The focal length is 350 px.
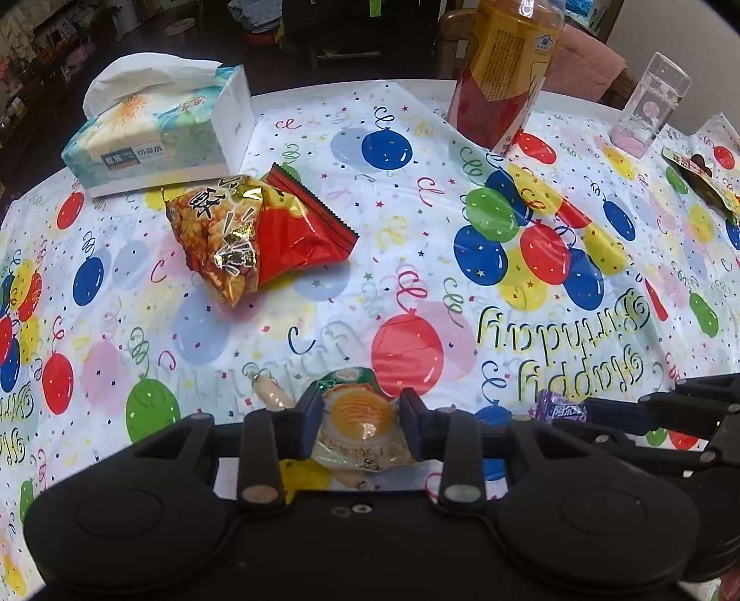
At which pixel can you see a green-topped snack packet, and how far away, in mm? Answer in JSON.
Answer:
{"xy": [359, 416], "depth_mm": 145}

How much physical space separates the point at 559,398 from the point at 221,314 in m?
0.224

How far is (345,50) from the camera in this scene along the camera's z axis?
4.406 feet

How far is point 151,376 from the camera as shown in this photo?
0.193 meters

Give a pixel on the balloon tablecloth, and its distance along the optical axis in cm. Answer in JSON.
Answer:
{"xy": [416, 231], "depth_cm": 23.7}

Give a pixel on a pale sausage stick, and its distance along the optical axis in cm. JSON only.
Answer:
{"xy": [273, 393], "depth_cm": 18.6}

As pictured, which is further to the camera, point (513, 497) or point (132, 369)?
point (132, 369)

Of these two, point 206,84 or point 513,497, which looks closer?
point 513,497

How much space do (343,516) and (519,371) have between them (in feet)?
0.587

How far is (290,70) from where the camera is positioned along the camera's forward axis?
146.6cm

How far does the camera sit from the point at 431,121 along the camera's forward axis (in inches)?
10.32

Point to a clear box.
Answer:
(648, 107)

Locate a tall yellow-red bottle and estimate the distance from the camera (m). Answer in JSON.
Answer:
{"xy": [504, 79], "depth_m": 0.197}

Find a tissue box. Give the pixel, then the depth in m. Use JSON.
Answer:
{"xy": [157, 134], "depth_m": 0.194}

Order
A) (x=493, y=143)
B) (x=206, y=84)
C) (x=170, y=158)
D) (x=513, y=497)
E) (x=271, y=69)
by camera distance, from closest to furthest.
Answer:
(x=513, y=497)
(x=206, y=84)
(x=170, y=158)
(x=493, y=143)
(x=271, y=69)

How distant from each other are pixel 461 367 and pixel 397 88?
10.06 inches

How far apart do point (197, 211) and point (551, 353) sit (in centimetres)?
23.6

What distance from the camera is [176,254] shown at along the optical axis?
0.747ft

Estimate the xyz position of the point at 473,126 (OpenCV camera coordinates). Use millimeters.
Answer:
(92, -157, 248)

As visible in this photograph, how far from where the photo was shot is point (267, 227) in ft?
0.604

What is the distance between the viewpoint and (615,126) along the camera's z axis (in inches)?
11.60

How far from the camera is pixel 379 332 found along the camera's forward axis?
0.685 feet

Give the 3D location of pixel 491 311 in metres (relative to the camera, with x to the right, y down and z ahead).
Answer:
(0.085, -0.002, 0.217)
